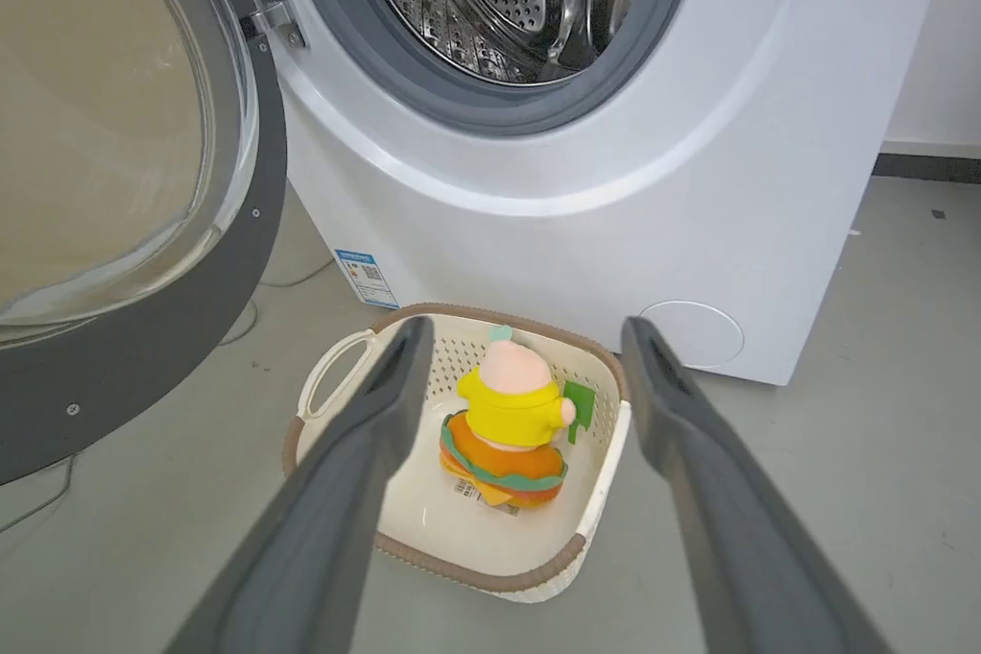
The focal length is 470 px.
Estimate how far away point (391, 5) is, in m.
0.472
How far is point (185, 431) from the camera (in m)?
0.676
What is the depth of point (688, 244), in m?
0.437
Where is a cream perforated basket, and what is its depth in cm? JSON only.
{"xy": [509, 549], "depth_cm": 47.1}
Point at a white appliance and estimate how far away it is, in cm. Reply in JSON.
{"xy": [662, 210], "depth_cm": 42.3}
